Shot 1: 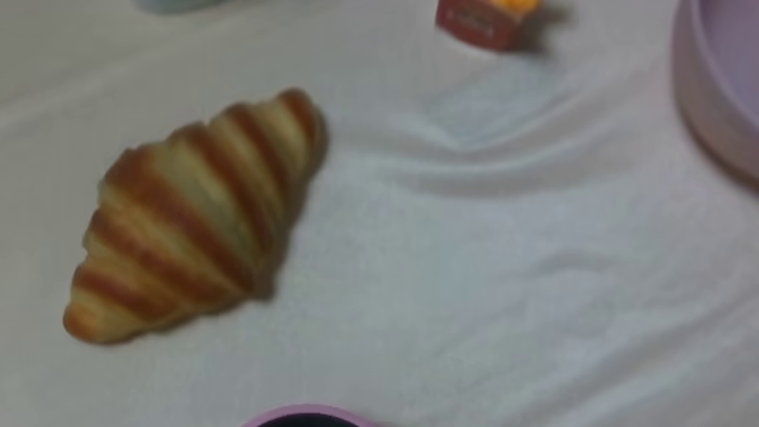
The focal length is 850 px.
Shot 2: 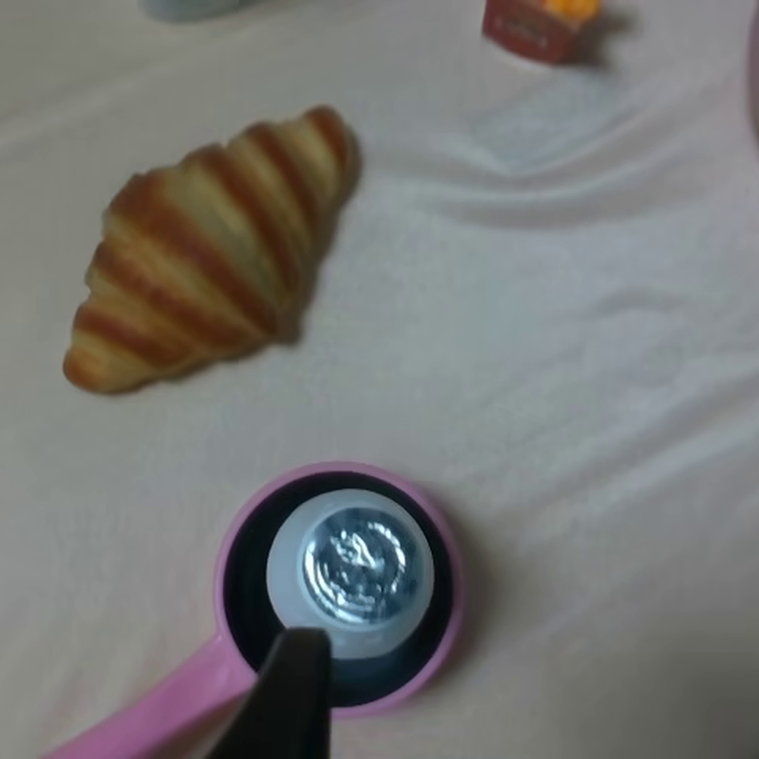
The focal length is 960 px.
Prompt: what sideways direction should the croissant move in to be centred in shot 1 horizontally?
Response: right

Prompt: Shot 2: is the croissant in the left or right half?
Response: left

